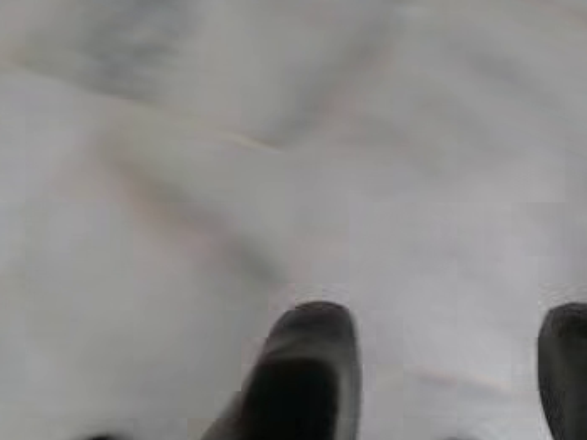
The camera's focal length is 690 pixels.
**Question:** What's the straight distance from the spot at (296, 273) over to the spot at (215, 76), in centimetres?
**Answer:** 24.7 centimetres

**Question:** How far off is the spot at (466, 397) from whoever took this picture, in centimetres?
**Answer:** 57.8 centimetres

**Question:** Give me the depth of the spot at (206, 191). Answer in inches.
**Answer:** 28.8 inches

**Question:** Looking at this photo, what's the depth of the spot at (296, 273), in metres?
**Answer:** 0.666 metres

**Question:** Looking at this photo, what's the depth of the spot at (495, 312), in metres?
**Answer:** 0.599 metres

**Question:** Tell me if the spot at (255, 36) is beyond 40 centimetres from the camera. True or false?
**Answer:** true

